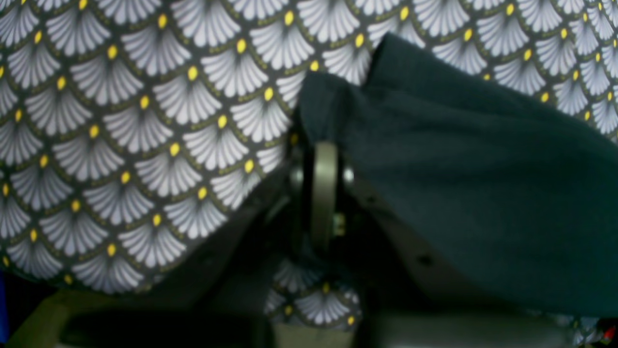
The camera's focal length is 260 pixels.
**Question:** Tell me the distance between point (578, 174) and the dark cloth at pixel (459, 183).
**Answer:** approx. 0.069 m

**Question:** How far does the camera sit from the dark cloth at pixel (459, 183)?
**Answer:** approx. 0.143 m

**Question:** distance from point (450, 74) to point (554, 15)?
**Answer:** approx. 0.079 m

